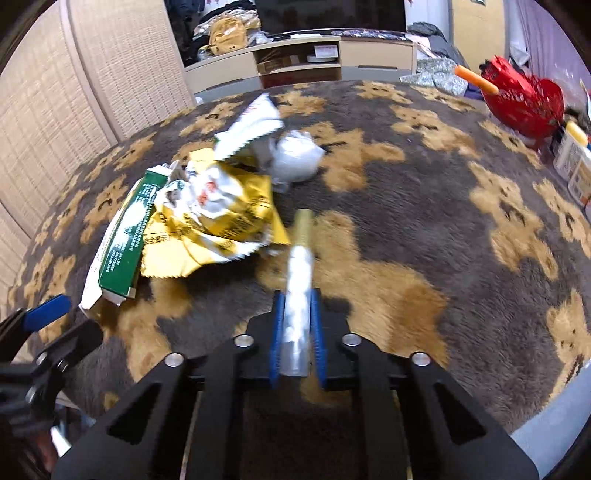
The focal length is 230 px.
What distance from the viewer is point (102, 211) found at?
22.7 cm

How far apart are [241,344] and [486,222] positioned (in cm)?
18.5

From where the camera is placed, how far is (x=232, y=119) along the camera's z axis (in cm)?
30.3

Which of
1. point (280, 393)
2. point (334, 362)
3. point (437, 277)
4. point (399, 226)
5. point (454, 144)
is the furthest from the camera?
point (454, 144)

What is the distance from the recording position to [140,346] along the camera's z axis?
116mm

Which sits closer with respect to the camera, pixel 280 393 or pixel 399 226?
pixel 280 393

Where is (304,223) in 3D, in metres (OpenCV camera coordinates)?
(0.006, -0.013, 0.149)

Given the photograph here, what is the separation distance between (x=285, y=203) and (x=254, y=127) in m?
0.073

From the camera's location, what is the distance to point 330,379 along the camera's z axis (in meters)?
0.063

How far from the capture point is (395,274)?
4.81 inches

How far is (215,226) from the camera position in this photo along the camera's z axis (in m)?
0.111

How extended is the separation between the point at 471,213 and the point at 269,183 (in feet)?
0.504

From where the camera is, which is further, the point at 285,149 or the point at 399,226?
the point at 285,149

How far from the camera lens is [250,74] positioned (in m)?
1.114

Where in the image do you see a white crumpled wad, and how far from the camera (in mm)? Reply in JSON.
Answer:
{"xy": [296, 155], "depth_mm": 165}

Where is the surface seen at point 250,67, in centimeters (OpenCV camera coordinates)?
(-27.3, -108.2, 107.2)

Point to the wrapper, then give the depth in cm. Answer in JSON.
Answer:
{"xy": [222, 218], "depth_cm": 10.8}

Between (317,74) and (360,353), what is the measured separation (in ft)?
5.201

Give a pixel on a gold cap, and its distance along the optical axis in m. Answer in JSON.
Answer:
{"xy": [303, 229], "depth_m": 0.146}

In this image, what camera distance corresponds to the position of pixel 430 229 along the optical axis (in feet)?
0.446

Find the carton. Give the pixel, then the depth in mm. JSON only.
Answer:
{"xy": [126, 236], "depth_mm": 130}
